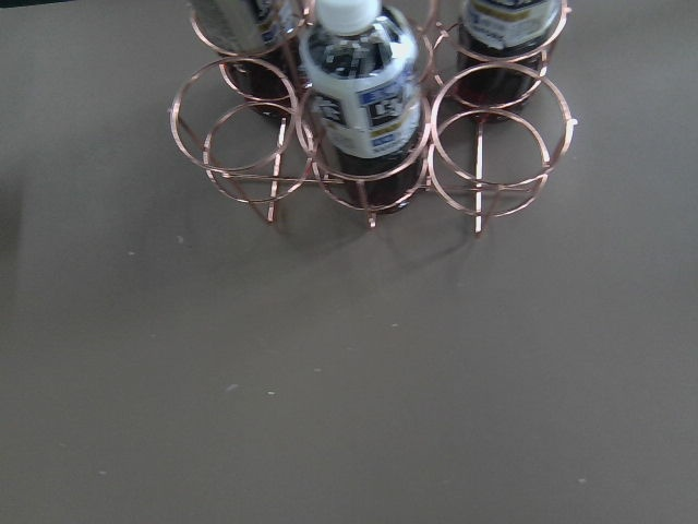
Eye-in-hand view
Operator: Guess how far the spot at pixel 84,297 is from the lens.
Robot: 0.450 m or so.
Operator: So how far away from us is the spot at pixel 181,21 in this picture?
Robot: Looks like 0.499 m.
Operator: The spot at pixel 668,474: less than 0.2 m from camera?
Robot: No.
